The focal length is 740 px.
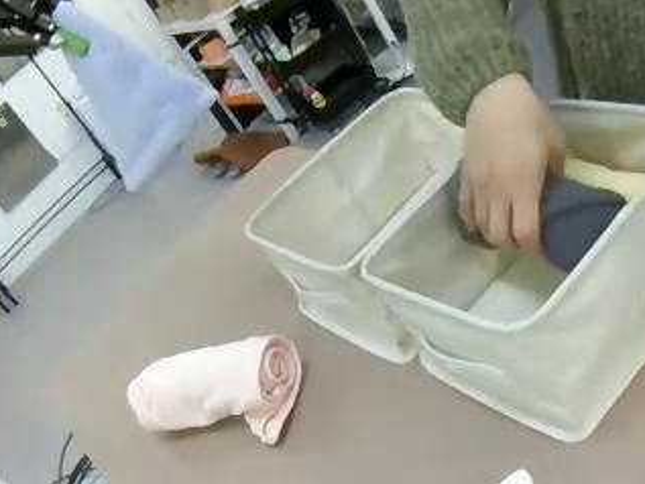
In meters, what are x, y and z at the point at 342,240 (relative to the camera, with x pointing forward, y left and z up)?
(0.931, -0.025, 0.002)

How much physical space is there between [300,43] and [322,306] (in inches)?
111.17

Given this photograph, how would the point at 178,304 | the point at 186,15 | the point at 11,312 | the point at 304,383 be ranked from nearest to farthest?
the point at 304,383
the point at 178,304
the point at 186,15
the point at 11,312

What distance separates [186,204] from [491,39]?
10.488 feet

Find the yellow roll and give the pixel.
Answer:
(595,173)

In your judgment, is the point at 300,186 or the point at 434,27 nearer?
the point at 434,27

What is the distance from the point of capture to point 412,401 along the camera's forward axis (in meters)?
0.714

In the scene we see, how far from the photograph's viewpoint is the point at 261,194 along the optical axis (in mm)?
1232

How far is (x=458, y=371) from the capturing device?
0.644 meters

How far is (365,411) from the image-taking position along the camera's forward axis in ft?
2.412

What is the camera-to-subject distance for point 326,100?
3363 mm

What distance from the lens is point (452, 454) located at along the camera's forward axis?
63.7 centimetres

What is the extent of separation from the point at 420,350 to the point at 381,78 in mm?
2867

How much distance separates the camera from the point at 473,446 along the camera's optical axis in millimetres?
633

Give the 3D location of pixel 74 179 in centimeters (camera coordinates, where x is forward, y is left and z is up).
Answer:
(439.3, 152.9, 40.6)

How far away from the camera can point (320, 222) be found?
909mm

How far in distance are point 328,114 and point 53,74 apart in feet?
6.202

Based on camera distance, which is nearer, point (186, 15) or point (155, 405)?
point (155, 405)
